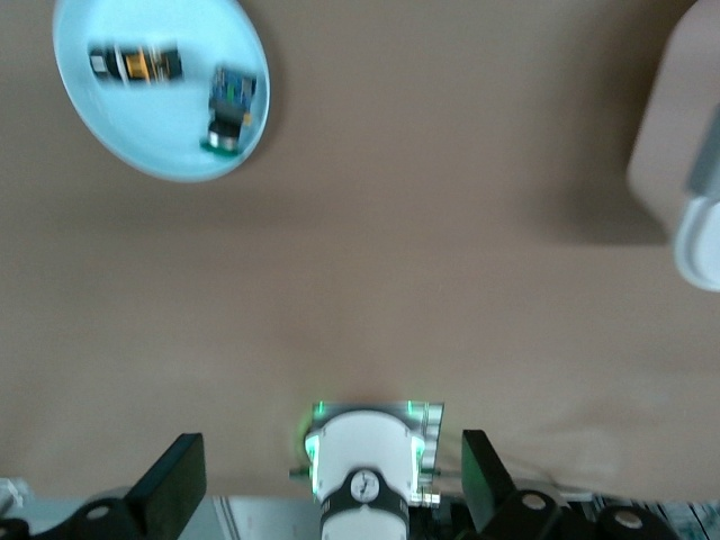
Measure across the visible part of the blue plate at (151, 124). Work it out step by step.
Actual size ≈ 18.4 cm
Edges: (66, 91), (269, 91)
Apparent size = 269 - 66 = 203 px
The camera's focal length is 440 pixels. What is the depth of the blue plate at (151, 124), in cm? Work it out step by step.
Depth = focal length · actual size / apparent size = 440 · 18.4 / 203 = 39.9 cm
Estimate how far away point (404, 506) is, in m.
0.597
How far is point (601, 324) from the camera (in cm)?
56.5
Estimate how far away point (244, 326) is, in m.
0.570
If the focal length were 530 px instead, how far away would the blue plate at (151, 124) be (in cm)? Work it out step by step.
Depth = focal length · actual size / apparent size = 530 · 18.4 / 203 = 48.0 cm
